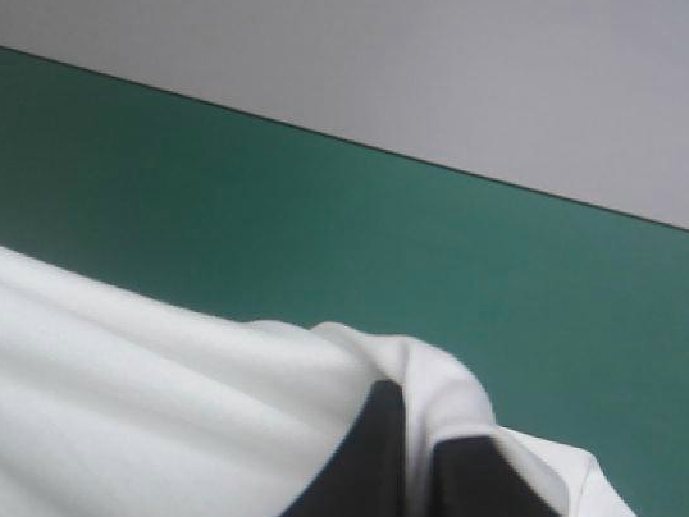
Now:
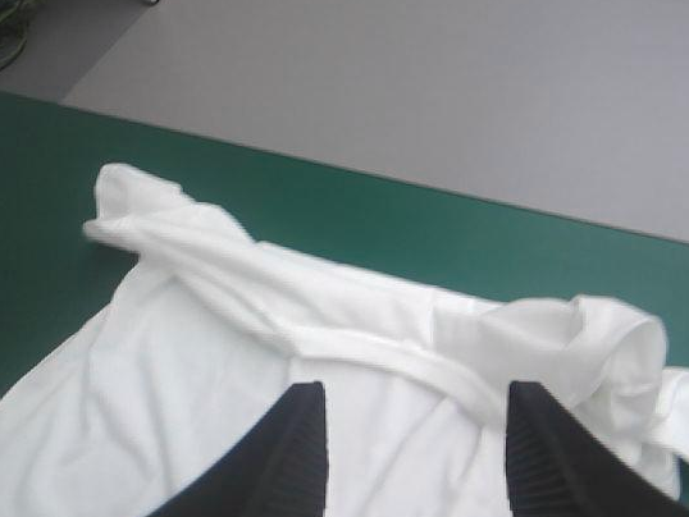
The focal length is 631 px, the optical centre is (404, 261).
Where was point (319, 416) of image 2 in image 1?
on the gripper
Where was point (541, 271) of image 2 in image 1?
[312, 243]
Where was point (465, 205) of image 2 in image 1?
[197, 125]
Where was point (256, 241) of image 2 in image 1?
out of view
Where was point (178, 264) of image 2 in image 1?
out of view
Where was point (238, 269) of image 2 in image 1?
out of view
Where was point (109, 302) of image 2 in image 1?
out of view
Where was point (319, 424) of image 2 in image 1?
on the gripper
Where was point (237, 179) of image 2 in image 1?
out of view
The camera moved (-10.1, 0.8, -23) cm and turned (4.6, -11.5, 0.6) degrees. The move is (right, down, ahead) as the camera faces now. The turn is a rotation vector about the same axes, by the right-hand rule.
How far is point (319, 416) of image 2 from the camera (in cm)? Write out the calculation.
Same point in image 1: it moves with the camera, so can't triangulate
Depth by eye ≈ 11.0 cm
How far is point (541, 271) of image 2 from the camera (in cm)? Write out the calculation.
Same point in image 1: (312, 243)
Lens distortion: small
With the camera's turn undone = (312, 243) rotated by (-4.6, 11.5, -0.6) degrees = (439, 294)
Parallax in x = 439 - 541 = -102 px
Pixels from centre = 439 - 404 = 35 px
Depth = (focal length × move right - pixels from centre × move ahead) / parallax = (631 × (-10.1) - 35 × (-23)) / (-102) = (-6373.1 - (-805)) / (-102) = -5568.1 / (-102) = 54.6 cm
